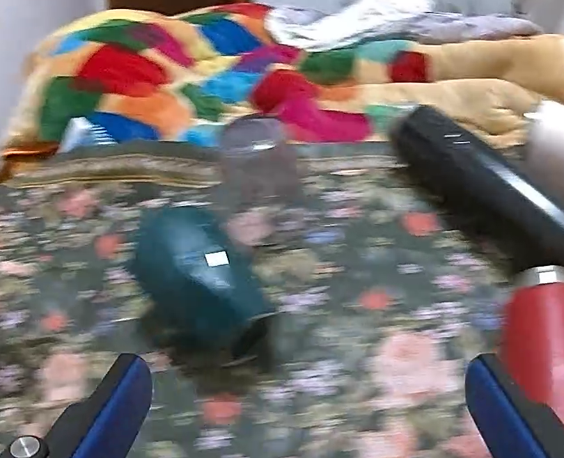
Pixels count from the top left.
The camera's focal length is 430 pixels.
range to the spot at <184, 427> (cm): 23
the spot at <79, 248> depth estimate (cm): 37
the spot at <13, 12> depth estimate (cm): 147
distance from camera to the spot at <548, 209> (cm): 25
the spot at <433, 7> camera depth (cm): 99
farther from lens, the spot at <433, 361> or the spot at <22, 155>: spot at <22, 155>
range the spot at <79, 248> to the spot at <433, 361> (cm): 32
